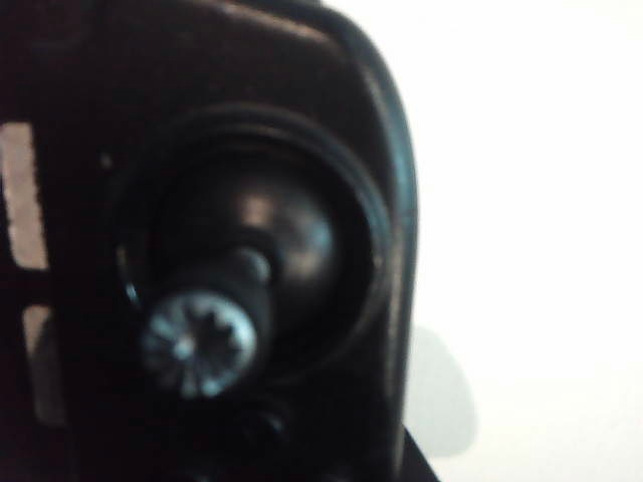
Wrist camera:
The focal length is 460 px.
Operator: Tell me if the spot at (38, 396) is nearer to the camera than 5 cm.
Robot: nope
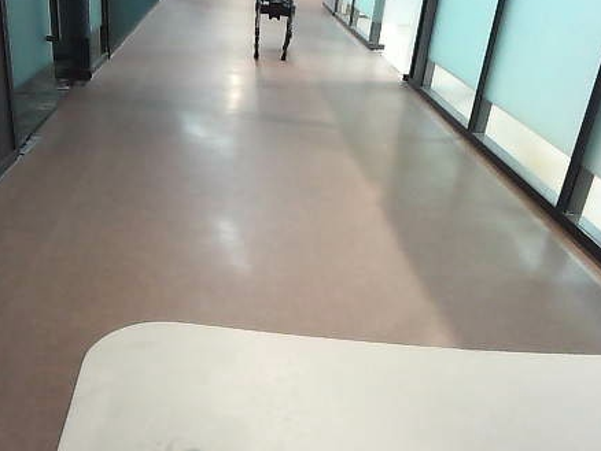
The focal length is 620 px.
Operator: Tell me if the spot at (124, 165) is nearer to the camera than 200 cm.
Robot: nope
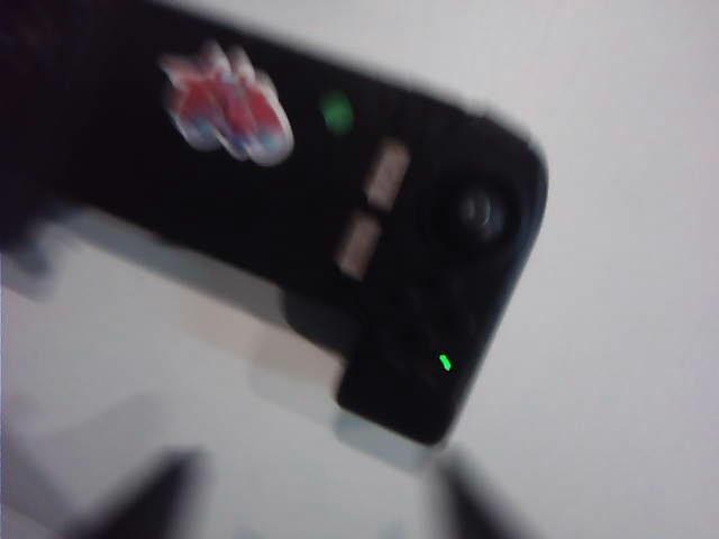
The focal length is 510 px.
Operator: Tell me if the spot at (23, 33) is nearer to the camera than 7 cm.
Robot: nope
